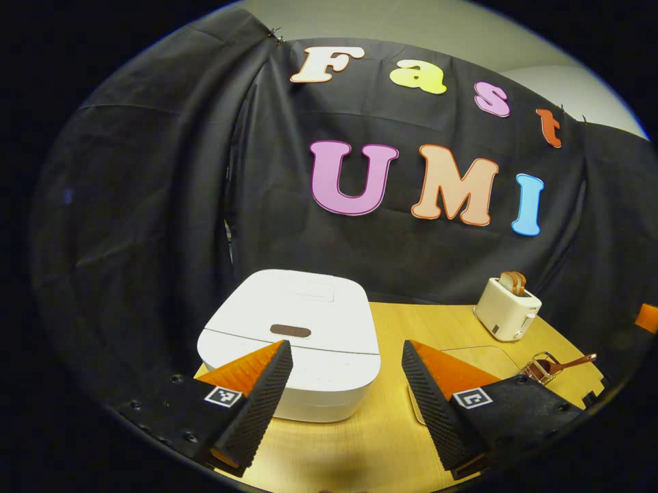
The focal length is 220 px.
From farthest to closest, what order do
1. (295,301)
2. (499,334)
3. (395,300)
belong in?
(395,300) → (499,334) → (295,301)

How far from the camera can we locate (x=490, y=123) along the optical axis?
538 mm

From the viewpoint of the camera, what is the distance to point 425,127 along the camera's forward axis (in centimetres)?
59.9

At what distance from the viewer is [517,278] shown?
46.1 cm

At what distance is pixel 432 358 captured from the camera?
0.102 metres

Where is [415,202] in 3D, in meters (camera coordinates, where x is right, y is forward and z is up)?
(0.290, 0.691, 0.173)

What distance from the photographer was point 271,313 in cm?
29.4

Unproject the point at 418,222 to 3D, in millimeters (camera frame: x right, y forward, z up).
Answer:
(310, 713, 98)

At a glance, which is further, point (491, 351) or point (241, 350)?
point (491, 351)

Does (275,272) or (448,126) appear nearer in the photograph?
(275,272)

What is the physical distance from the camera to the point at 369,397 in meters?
0.310

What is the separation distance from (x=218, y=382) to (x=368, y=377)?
0.168 metres

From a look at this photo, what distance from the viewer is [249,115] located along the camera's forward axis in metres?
0.610

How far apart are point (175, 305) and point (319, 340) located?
571 millimetres

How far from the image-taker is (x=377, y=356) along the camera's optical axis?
22.2 cm

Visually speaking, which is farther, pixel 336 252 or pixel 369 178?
pixel 336 252

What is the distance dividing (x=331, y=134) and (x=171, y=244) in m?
0.652

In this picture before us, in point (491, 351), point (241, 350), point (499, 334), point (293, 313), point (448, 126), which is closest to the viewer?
point (241, 350)

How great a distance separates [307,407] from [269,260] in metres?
0.625

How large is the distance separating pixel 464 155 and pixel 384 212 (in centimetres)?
38.8

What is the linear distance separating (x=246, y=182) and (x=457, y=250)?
0.804 m

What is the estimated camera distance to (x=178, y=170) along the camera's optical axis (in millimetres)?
467

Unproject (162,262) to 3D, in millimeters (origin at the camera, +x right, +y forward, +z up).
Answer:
(-458, 472, -45)
